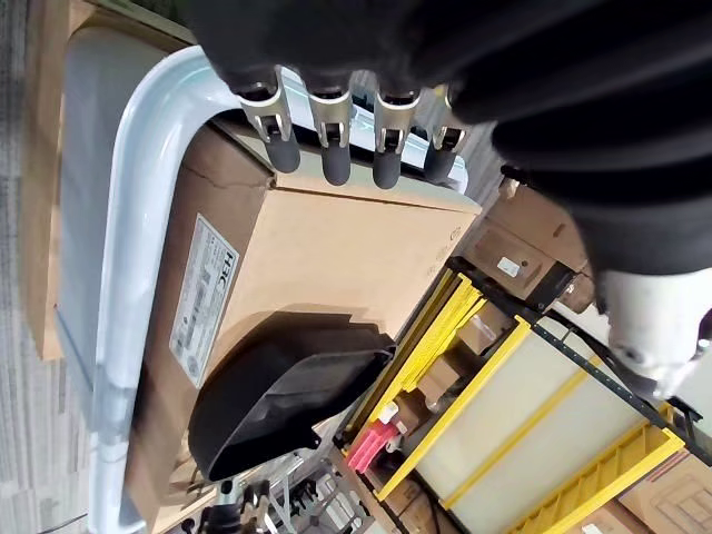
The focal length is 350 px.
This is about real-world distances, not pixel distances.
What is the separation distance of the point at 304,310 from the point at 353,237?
7.8 cm

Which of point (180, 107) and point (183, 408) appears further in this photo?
point (183, 408)

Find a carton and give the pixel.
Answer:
(324,268)

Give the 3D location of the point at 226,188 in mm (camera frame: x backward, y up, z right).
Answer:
(-210, 59, -85)

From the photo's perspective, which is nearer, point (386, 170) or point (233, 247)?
point (386, 170)

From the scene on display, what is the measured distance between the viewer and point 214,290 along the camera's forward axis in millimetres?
232

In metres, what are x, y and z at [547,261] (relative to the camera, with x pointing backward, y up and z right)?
(-1.523, 0.096, 0.835)

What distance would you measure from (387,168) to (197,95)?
11.8 cm

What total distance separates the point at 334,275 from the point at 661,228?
0.814 feet

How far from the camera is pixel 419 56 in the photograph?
0.181 feet

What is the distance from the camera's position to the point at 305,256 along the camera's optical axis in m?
0.257

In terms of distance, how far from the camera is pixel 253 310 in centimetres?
25.1

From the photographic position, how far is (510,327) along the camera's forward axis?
1.676 m

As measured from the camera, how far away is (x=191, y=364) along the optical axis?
0.260 meters

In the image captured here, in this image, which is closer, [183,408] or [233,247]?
[233,247]

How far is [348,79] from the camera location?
9.2cm

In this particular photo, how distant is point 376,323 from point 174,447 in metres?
0.240

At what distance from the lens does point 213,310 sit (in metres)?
0.236
